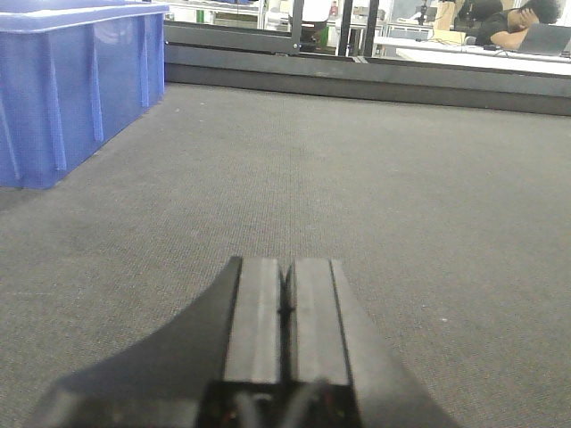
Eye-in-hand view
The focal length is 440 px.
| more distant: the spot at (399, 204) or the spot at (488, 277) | The spot at (399, 204) |
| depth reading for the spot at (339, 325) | 0.08 metres |
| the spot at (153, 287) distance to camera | 0.32 metres |
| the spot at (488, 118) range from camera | 0.90 metres |
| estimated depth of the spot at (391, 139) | 0.72 metres |
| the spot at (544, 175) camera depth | 0.62 metres |
